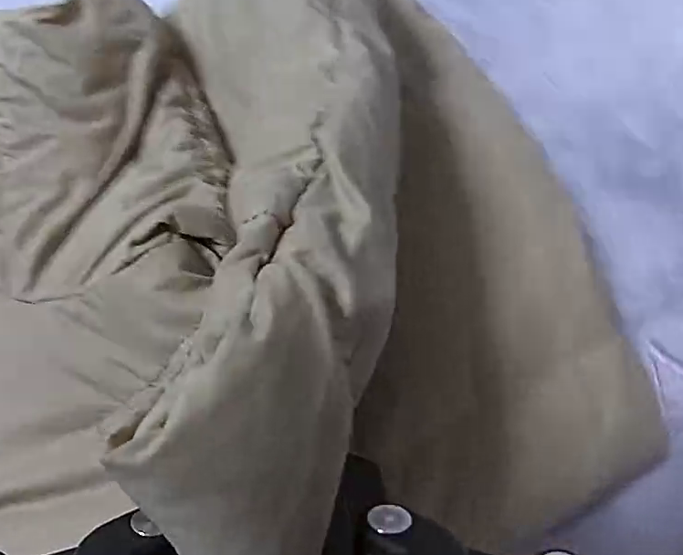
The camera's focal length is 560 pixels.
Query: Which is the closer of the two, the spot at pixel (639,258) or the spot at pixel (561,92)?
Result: The spot at pixel (639,258)
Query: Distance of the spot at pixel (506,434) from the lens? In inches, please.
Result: 6.4 in
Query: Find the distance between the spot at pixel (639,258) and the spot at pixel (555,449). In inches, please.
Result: 3.7 in
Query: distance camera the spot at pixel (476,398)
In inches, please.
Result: 6.6 in
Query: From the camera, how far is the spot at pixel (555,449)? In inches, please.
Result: 6.3 in
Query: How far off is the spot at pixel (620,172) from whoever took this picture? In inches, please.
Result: 8.7 in
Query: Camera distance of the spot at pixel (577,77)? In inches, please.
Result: 9.5 in
